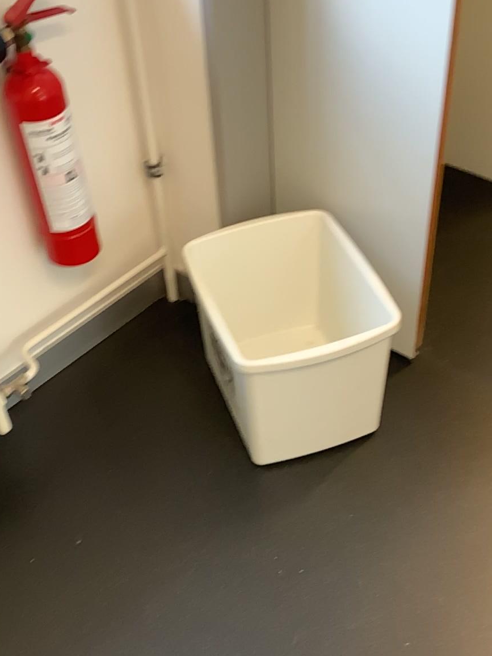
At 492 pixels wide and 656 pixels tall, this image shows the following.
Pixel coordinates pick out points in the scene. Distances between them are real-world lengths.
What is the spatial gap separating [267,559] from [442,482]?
1.25ft

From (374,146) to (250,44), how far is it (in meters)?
0.31

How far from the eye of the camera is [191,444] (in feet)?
6.09

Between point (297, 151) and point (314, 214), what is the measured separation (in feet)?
0.46

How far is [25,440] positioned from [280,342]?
1.90ft

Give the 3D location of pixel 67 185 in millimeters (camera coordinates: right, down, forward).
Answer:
(-335, -268, 1705)

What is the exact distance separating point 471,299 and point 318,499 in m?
0.69

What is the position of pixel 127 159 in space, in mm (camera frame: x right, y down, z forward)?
(-256, -363, 1957)

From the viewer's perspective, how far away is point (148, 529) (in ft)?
5.61

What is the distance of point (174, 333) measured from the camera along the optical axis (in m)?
2.14

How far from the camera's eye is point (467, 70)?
230cm

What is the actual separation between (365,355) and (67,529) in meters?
0.66

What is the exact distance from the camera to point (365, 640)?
1.52 meters

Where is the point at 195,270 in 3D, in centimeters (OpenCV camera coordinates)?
(-10, -12, 186)

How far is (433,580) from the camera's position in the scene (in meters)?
1.60

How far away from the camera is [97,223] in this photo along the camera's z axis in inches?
78.1

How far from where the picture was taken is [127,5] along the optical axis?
1.75 metres

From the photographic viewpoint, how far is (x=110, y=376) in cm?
203
